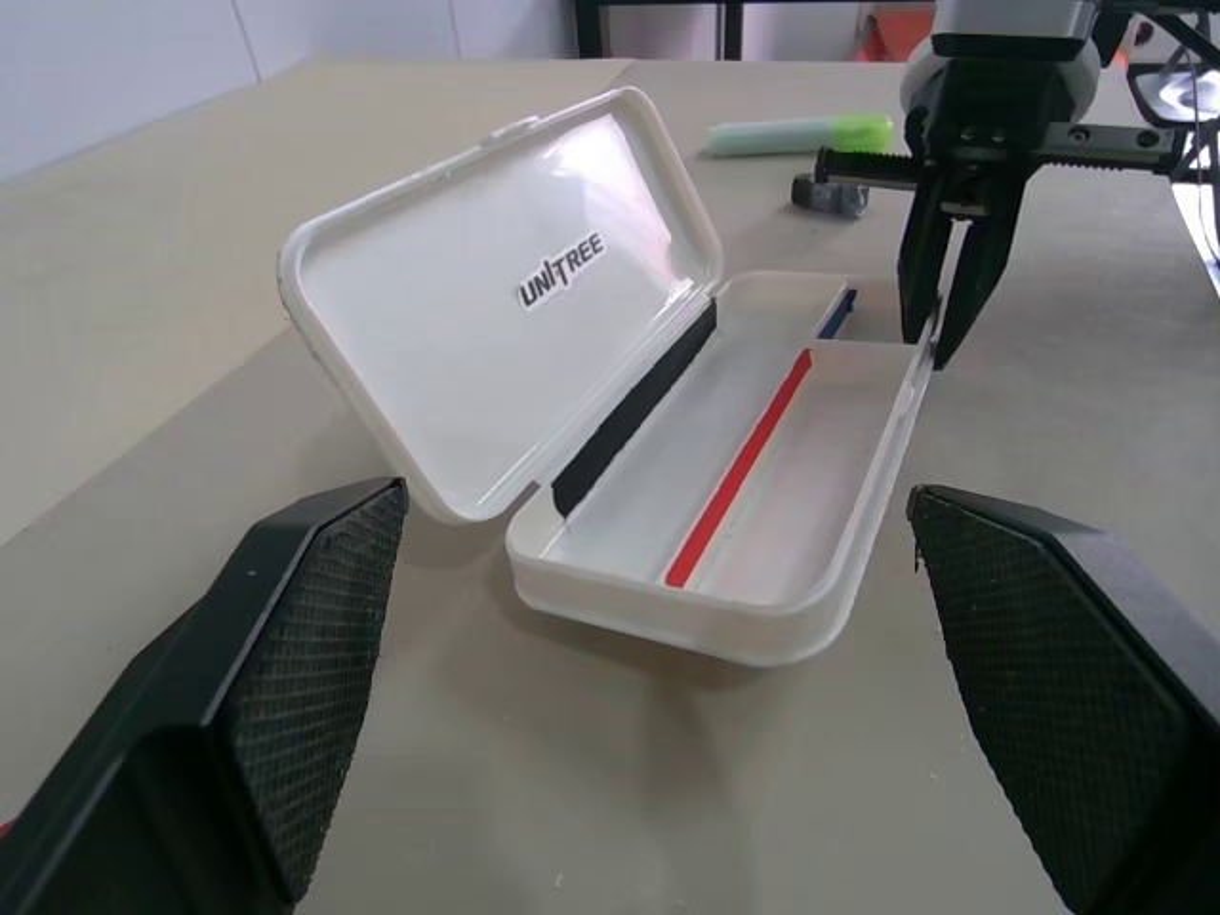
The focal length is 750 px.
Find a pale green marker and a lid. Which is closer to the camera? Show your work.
Pale green marker: at (782, 132), depth ≈ 46.3 cm
Lid: at (485, 304), depth ≈ 21.2 cm
Comparison: 21.2 < 46.3
Answer: lid
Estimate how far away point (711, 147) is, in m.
0.495
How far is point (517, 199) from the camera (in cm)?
22.7
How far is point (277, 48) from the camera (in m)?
0.789
